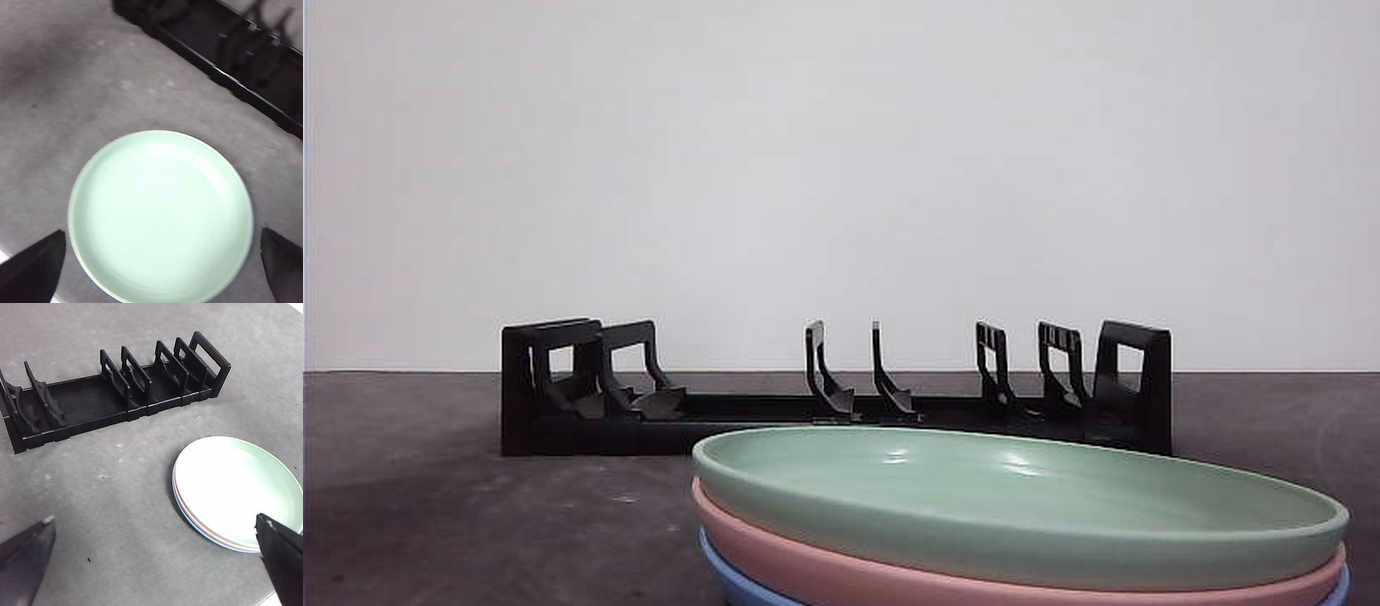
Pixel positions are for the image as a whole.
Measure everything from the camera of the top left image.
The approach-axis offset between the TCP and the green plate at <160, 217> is 22.3 cm.
